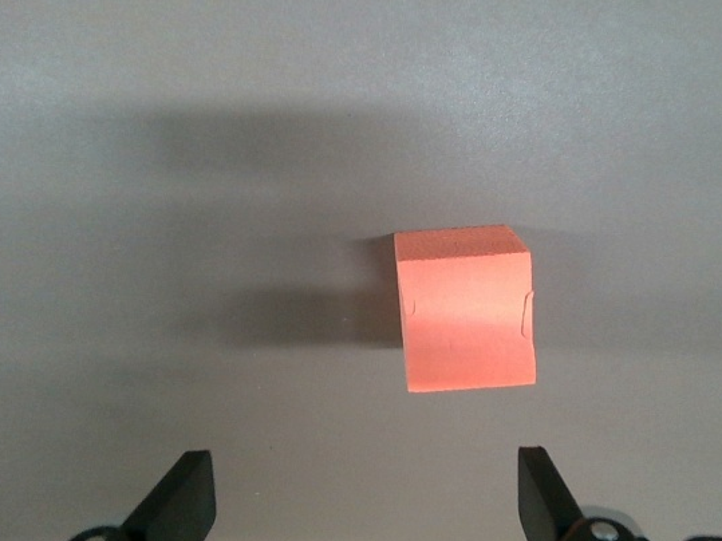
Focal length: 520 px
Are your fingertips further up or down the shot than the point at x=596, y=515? up
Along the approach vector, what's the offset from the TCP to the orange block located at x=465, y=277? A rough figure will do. 6 cm
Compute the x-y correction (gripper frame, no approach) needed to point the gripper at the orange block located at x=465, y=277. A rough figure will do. 4 cm to the right; 5 cm up
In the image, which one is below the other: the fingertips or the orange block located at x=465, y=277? the fingertips
